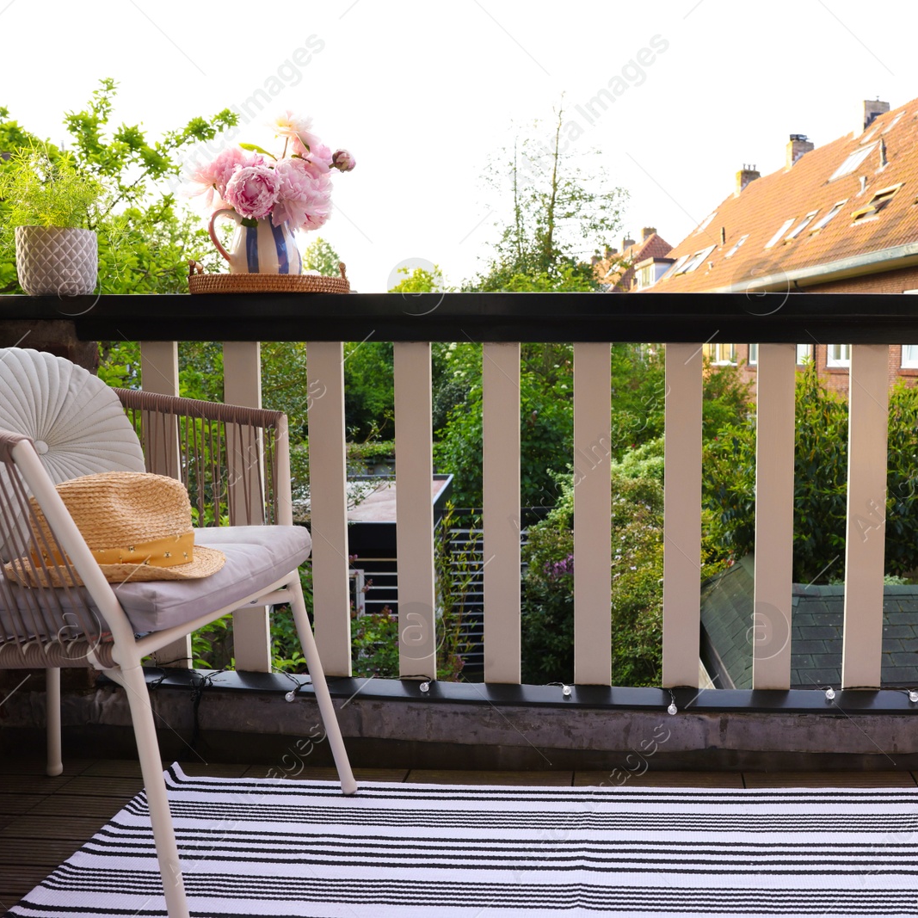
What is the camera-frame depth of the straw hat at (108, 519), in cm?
119.8
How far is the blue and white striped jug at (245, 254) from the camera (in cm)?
185.7
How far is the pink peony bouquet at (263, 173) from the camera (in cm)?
185.1
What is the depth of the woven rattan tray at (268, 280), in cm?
181.0
